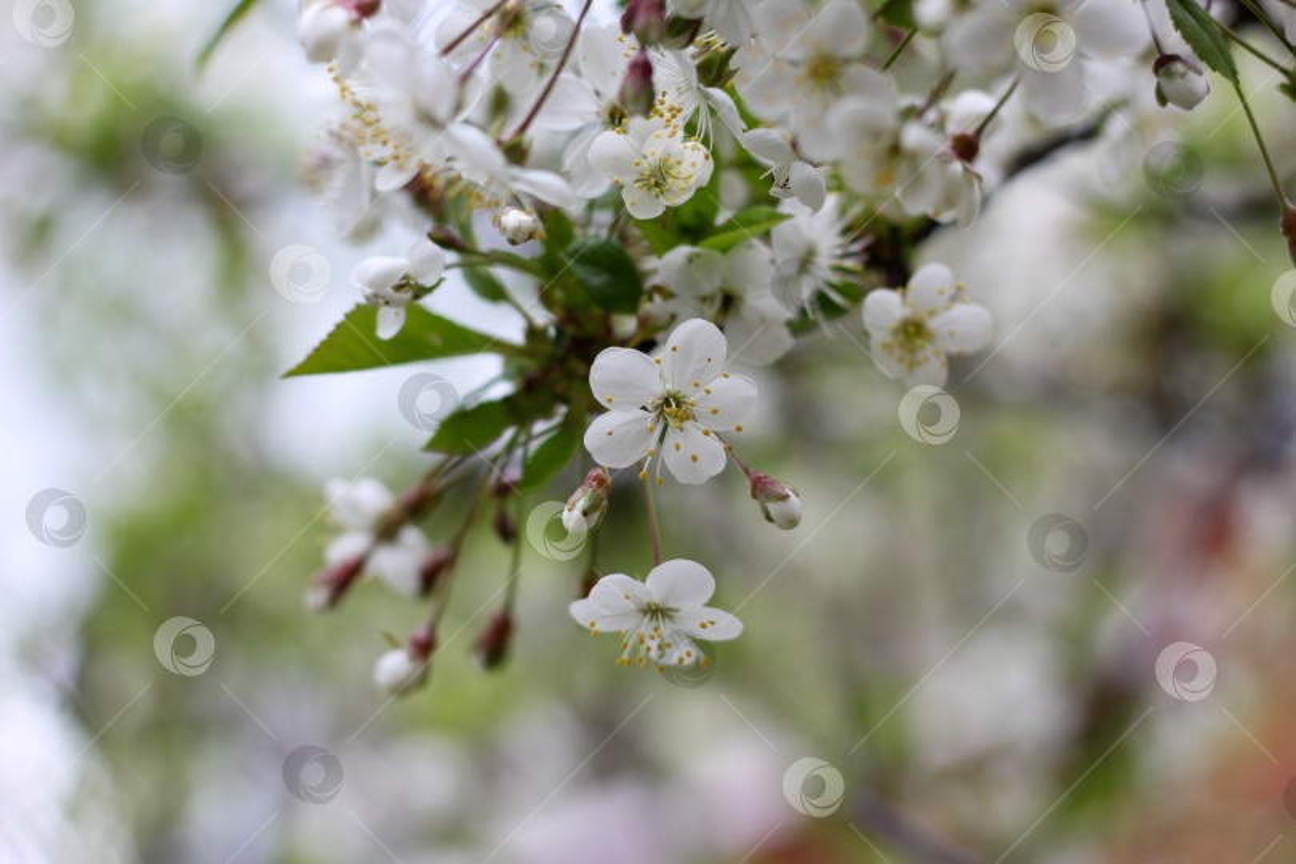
Distance of the green leaf at 396,349 from camera < 30 cm? Reply YES or NO.
YES
Is the separation between the open blossom facing camera at 669,404 and the camera under 40 cm? Reply YES or NO.
YES
How far does the camera sit from the spot at pixel 655,380? Use a full sentence.
The z-distance from the camera to the spot at pixel 655,380 is 20.8 cm.
What is the distance between the open blossom facing camera at 669,404 and the green leaf at 396,349, measured point to point? Use a full sentence.
The straight-line distance between the open blossom facing camera at 669,404 and the green leaf at 396,349 is 4.9 cm.
